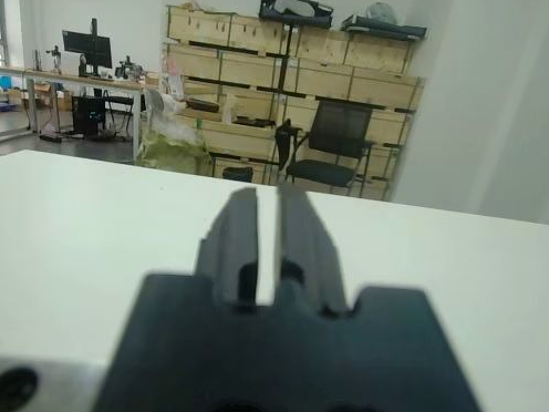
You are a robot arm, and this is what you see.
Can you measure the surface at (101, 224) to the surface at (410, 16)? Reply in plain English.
Just about 339 centimetres.
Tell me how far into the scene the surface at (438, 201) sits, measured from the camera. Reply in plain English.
Looks like 254 centimetres.
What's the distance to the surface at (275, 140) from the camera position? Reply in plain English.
Looks like 264 centimetres.
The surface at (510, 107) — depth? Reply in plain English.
Close to 225 centimetres.
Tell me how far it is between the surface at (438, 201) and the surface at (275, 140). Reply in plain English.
About 135 centimetres, straight-line.
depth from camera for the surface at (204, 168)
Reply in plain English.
Maybe 258 centimetres.
